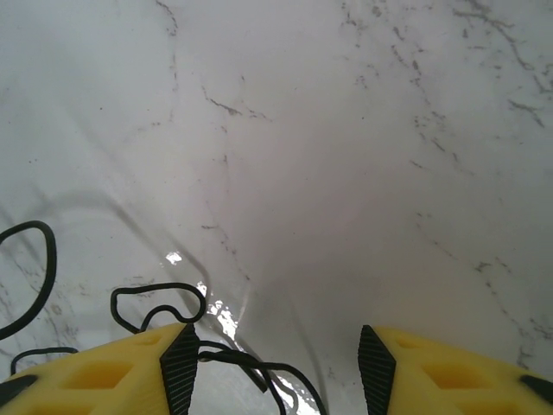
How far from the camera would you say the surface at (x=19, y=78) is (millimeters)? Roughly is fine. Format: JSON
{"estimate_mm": 144}

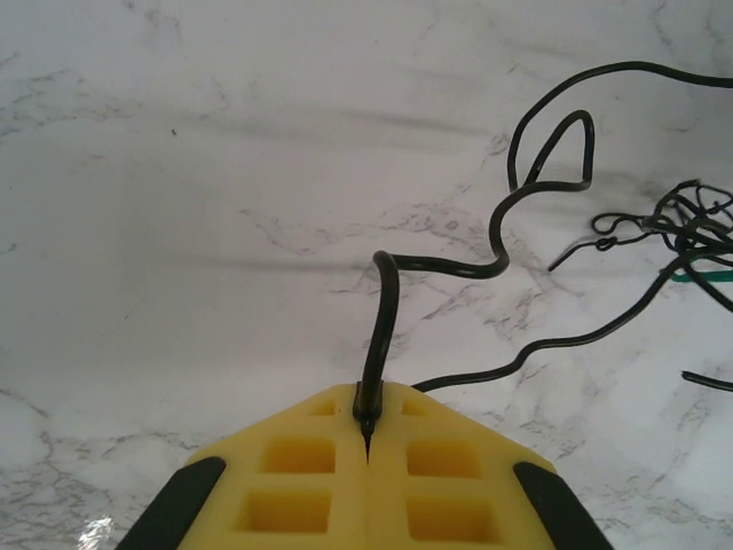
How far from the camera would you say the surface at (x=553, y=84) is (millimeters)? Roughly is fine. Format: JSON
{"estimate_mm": 208}

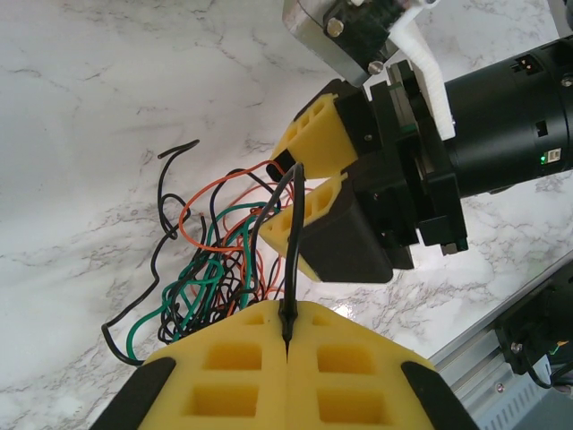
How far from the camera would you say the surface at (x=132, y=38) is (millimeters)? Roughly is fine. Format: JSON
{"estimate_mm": 276}

